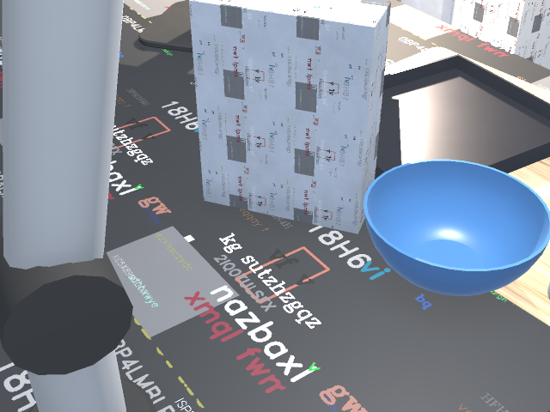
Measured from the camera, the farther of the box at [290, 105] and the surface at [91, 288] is the box at [290, 105].
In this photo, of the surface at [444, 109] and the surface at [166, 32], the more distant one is the surface at [166, 32].
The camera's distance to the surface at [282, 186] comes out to 74.3 cm.
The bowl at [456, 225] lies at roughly 73.8 cm from the camera.
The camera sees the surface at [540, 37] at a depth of 250.5 cm.
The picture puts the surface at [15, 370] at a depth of 60.6 cm.
